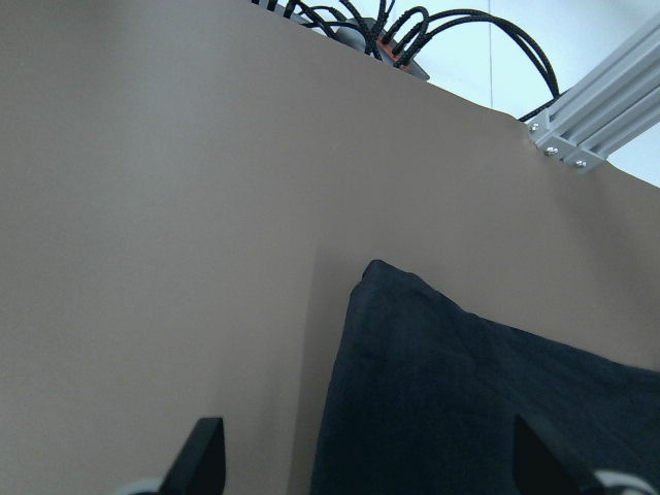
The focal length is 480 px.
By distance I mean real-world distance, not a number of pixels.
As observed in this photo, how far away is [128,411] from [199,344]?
0.142 feet

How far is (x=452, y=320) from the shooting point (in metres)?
0.30

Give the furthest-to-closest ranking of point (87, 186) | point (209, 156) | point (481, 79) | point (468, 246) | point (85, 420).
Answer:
point (481, 79) > point (468, 246) > point (209, 156) > point (87, 186) > point (85, 420)

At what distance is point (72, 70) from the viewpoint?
286 mm

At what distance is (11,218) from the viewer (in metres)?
0.23

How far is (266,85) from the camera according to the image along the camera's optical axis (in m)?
0.34

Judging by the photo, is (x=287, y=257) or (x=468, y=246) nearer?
(x=287, y=257)

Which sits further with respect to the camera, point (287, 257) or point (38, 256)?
point (287, 257)

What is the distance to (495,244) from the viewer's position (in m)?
0.35

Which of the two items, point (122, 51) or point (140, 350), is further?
point (122, 51)

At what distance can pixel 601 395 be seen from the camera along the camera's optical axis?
318 mm

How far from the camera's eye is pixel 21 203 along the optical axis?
9.44 inches

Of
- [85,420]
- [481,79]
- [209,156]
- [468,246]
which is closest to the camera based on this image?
[85,420]

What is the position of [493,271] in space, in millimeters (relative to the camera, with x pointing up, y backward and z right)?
(-15, -338, 114)

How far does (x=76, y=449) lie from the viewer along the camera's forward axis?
0.650 feet

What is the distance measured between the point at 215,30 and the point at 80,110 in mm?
117

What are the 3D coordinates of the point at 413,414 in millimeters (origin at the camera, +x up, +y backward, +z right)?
(-89, -259, 45)

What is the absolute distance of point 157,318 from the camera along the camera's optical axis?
0.776ft

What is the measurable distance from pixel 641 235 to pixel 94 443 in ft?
1.46

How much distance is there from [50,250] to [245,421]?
12.6cm

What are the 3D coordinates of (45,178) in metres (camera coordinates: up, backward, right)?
(0.037, -0.251, -0.149)

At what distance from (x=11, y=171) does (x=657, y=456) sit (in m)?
0.42

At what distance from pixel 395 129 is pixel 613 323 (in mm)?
218
